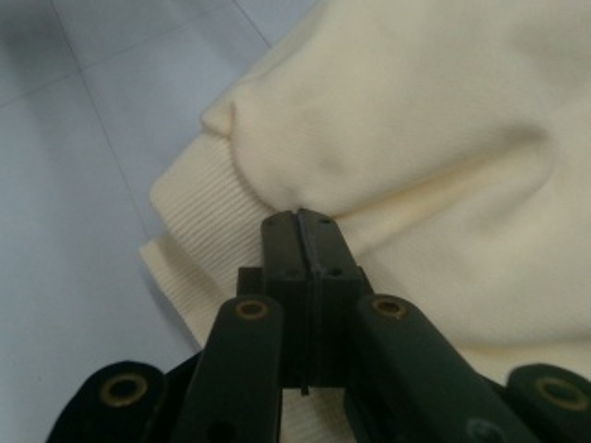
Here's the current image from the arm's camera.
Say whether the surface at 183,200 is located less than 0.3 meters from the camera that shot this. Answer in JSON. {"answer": true}
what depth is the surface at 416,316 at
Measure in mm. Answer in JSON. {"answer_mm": 71}
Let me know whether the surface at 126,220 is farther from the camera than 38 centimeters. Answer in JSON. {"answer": false}
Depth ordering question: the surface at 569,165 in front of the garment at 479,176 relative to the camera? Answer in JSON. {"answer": false}
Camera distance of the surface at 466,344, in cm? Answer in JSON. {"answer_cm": 13.0}
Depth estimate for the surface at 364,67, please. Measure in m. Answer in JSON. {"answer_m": 0.124}
